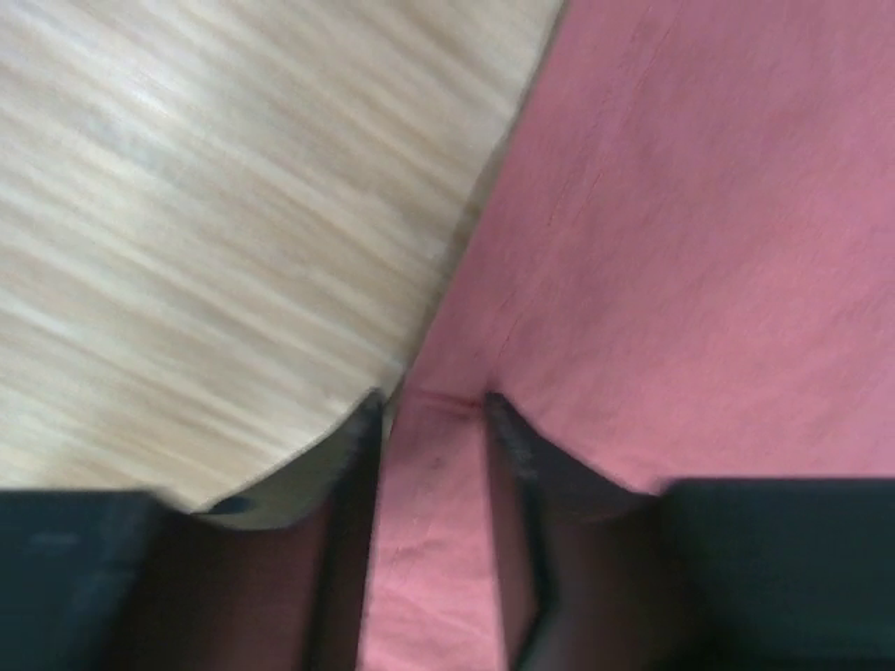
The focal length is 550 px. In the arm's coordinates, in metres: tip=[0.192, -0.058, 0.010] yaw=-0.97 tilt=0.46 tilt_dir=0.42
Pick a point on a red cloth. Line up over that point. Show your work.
Red cloth: pixel (673, 287)
Where the gripper would land: (435, 400)
Offset right in the image ≈ 0.062 m
Offset up in the image ≈ 0.032 m
Image right, in the arm's axes = (cos(yaw), sin(yaw)) = (cos(-0.97), sin(-0.97)) = (0.565, -0.825)
Image up, in the arm's axes = (-sin(yaw), cos(yaw)) = (0.825, 0.565)
Move = offset right × image right + offset up × image up = 0.062 × (0.565, -0.825) + 0.032 × (0.825, 0.565) = (0.061, -0.033) m
New position = tip + move = (0.192, -0.058) + (0.061, -0.033) = (0.253, -0.091) m
Distance to move = √(0.061² + (-0.033)²) = 0.069 m
Lined up to begin with (within 0.02 m)? 0.069 ≥ 0.02, so no
